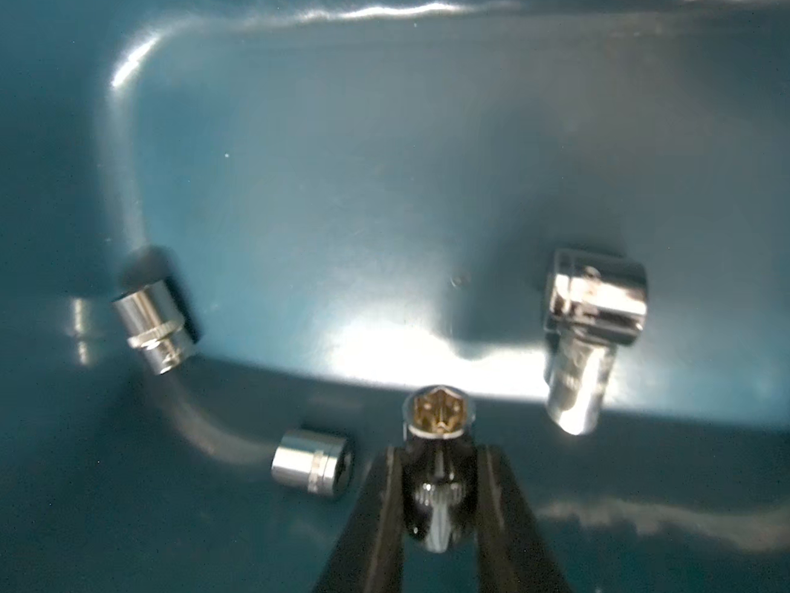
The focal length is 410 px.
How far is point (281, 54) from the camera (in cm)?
10.9
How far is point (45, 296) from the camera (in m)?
0.116
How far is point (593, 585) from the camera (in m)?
0.113
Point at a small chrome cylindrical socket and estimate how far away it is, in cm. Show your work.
Position in the image: (149, 311)
Edges: (136, 289), (174, 367)
Size in pixels = sqrt((174 - 136)^2 + (367 - 289)^2) = 87 px
Real size ≈ 2.6 cm
Depth = focal length * real size / size in pixels = 410 * 2.6 / 87 = 12.3 cm
